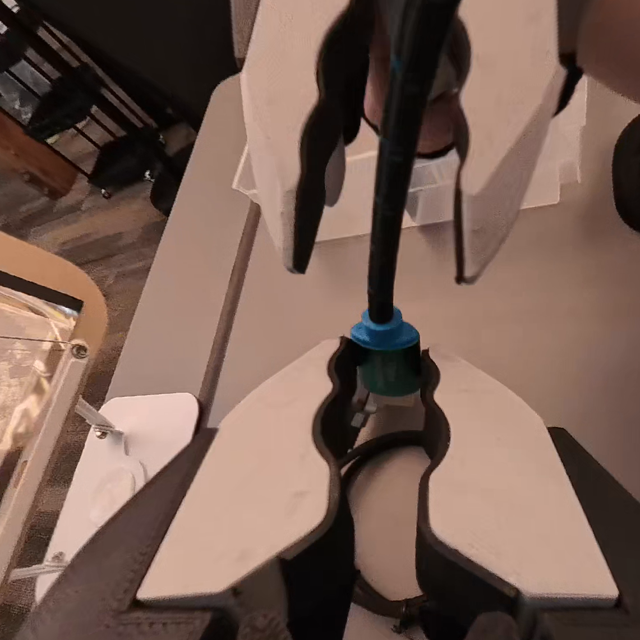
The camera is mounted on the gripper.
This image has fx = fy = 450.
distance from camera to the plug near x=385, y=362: 12.5 cm
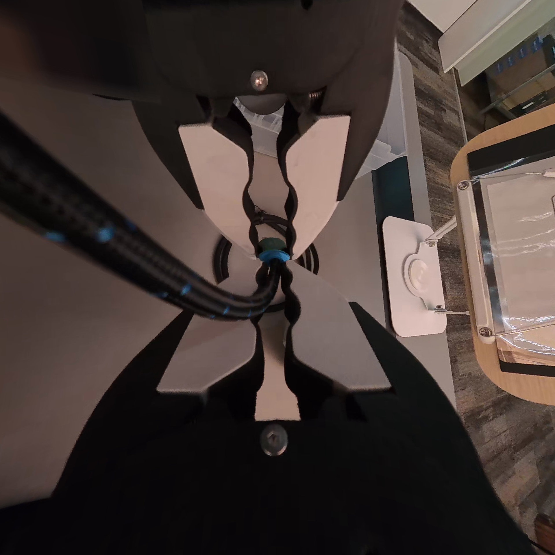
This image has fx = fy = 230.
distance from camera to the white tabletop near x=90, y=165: 24.2 cm
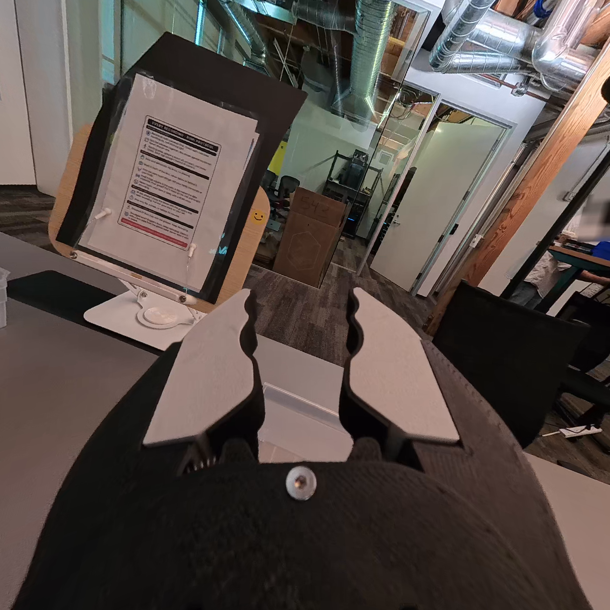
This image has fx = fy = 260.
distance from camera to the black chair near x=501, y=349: 76.3 cm
